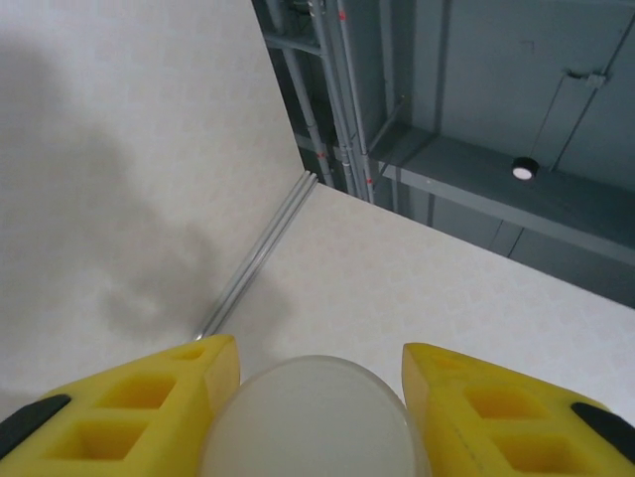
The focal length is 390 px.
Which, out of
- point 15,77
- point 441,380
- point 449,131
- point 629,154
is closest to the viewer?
point 441,380

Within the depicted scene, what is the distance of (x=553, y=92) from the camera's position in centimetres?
259.3

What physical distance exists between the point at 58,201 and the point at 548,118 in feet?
10.27

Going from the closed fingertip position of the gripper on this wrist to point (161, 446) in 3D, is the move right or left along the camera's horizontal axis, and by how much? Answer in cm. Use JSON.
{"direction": "left", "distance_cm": 2.4}

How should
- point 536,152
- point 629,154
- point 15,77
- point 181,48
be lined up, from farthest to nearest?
1. point 536,152
2. point 629,154
3. point 181,48
4. point 15,77

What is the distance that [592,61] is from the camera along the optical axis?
231.3 centimetres

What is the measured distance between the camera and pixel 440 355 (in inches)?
3.19

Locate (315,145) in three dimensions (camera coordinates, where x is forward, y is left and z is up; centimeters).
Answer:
(343.5, 1.1, 80.5)

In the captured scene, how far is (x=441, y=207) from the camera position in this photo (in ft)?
12.34

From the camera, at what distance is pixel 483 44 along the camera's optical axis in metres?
2.61

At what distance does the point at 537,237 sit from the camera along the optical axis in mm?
3260

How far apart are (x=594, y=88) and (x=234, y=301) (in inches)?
106.39

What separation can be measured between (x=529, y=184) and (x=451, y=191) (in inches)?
23.07

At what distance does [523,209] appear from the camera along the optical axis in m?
2.98

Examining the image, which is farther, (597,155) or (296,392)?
(597,155)

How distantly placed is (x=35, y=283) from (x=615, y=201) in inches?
138.17

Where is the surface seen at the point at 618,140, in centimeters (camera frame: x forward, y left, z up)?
(260.4, -204.9, 65.2)

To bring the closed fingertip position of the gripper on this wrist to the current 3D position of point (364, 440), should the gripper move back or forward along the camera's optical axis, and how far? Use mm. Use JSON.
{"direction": "back", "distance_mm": 27}

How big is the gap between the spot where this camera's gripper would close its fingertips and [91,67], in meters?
0.49

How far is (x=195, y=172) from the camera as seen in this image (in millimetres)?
660

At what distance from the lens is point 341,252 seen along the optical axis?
3.008ft

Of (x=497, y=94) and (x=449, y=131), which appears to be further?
(x=449, y=131)

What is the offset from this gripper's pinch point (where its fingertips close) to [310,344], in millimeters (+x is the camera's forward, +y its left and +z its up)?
(742, 14, -201)

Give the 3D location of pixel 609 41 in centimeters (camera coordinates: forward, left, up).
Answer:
(219.3, -167.1, 111.3)

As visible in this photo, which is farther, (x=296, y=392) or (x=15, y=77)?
(x=15, y=77)

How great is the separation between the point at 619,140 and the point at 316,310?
2.81 metres

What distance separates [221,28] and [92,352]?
553 mm
